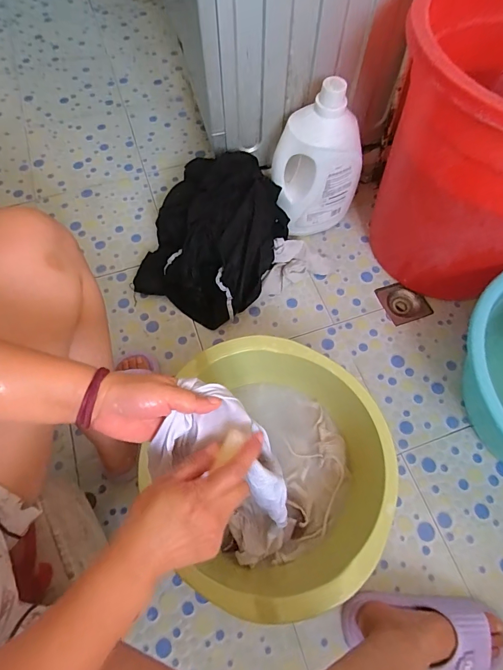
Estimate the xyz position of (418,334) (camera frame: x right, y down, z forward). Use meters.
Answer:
(0.371, -0.002, 0.827)

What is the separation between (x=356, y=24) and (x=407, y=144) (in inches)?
9.88

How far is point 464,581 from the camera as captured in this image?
0.626 meters

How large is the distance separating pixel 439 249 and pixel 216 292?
1.497 feet

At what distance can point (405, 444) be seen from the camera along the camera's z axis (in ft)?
2.377

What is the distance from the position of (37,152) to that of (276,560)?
1203 mm

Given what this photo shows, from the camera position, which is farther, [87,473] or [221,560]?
[87,473]

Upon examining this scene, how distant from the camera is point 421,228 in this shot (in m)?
0.723

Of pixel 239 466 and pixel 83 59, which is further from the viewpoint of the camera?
pixel 83 59

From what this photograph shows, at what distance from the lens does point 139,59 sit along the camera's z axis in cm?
127.7

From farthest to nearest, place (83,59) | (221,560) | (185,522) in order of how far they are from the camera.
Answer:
(83,59) → (221,560) → (185,522)

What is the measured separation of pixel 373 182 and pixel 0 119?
111.9 cm

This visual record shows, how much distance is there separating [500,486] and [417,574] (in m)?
0.226

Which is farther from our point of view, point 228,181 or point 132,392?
point 228,181

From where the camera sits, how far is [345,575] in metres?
0.483

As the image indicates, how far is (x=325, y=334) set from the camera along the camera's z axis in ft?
2.731

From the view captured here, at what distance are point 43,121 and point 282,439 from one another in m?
1.181

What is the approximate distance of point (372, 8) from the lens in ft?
2.228

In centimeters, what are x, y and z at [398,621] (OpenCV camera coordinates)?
(21.5, 42.0, 54.5)

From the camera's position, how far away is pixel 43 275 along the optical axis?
0.447 m

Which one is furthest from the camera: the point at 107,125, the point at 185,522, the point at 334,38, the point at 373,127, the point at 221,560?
the point at 107,125

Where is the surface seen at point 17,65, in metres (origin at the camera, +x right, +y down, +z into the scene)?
(-0.782, -0.900, 1.241)

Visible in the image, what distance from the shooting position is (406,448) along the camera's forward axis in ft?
2.365
